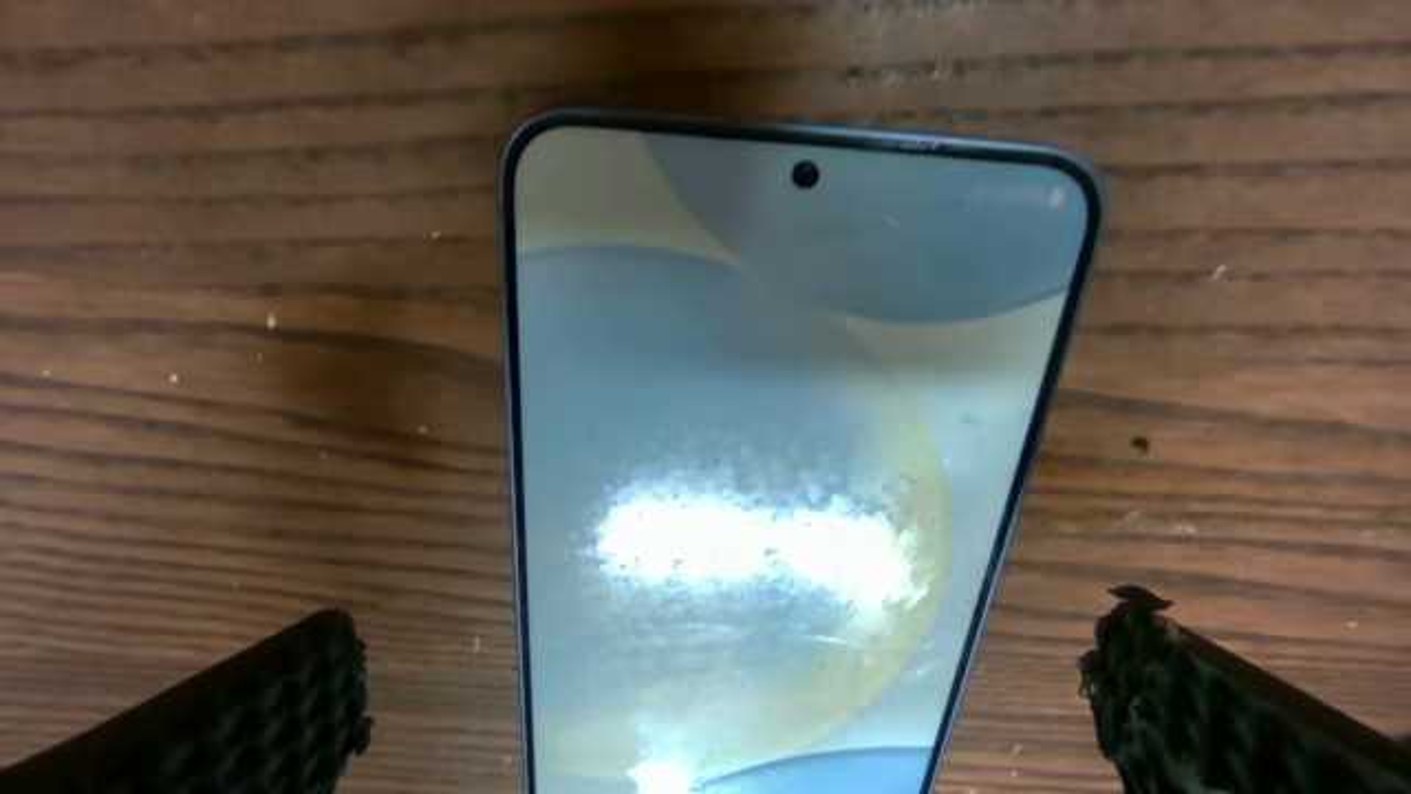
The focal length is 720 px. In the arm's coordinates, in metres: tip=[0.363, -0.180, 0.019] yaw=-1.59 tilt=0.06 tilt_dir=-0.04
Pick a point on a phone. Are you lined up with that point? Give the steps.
Phone: pixel (750, 442)
Where the gripper would land: (701, 566)
Gap right in the picture ≈ 0.007 m
Gap up in the picture ≈ 0.022 m
Picture right, in the arm's axes = (cos(yaw), sin(yaw)) = (cos(-1.59), sin(-1.59)) = (-0.019, -1.000)
Picture up, in the arm's axes = (-sin(yaw), cos(yaw)) = (1.000, -0.019)
Move = gap right · picture right + gap up · picture up = 0.007 · (-0.019, -1.000) + 0.022 · (1.000, -0.019) = (0.022, -0.007) m
Goal = tip + move = (0.363, -0.180) + (0.022, -0.007) = (0.385, -0.187) m
Length of the move = √(0.022² + (-0.007)²) = 0.023 m
Lined up (within 0.02 m)? 0.023 ≥ 0.02, so no
